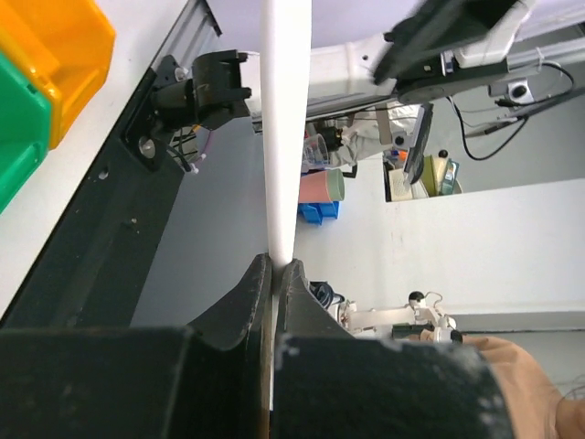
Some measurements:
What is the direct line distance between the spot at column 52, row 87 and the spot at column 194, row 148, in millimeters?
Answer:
My estimate is 325 millimeters.
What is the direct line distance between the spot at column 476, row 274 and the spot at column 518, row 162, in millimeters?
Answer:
My estimate is 1125 millimeters.
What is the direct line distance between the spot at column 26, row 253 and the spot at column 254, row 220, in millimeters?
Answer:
My estimate is 512 millimeters.
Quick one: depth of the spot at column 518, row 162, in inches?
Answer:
Around 113.2 inches.
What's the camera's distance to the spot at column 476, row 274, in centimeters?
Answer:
The spot at column 476, row 274 sits about 241.3 centimeters away.
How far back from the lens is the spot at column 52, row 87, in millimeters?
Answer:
278 millimeters from the camera.
